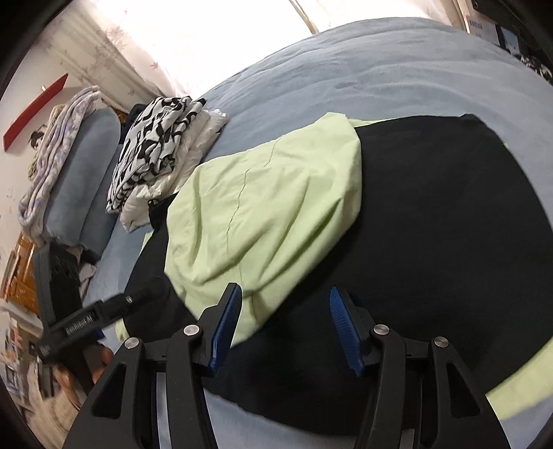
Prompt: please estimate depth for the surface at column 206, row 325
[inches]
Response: 3.2 in.

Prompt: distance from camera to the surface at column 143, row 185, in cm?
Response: 40.7 cm.

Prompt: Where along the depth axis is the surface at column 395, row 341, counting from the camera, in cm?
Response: 6.5 cm.

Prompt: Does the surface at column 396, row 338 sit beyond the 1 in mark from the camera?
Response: Yes.

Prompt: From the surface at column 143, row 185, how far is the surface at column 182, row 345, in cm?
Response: 46.9 cm.

